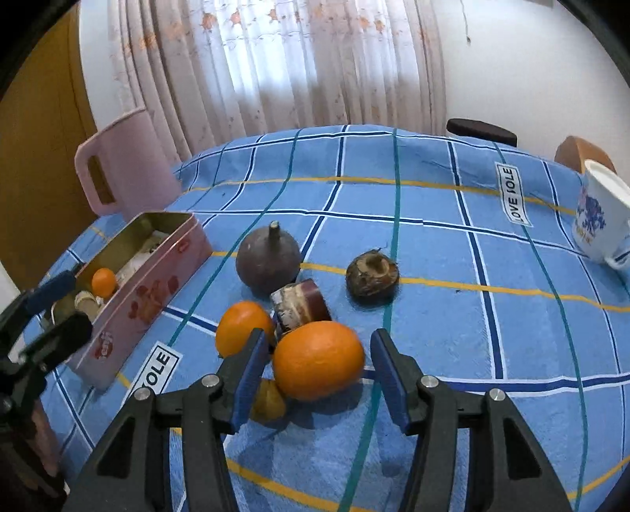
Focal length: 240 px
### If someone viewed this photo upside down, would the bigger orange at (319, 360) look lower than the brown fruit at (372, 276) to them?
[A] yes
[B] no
B

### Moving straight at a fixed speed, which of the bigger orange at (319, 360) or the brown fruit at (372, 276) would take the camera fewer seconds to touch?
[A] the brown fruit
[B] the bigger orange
B

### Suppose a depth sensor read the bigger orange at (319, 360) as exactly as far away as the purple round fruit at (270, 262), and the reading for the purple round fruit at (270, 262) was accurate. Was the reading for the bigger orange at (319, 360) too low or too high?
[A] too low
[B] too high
B

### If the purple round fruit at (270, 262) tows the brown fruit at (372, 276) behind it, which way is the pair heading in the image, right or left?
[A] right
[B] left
B

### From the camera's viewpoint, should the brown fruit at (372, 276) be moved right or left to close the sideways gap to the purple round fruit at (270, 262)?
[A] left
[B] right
A

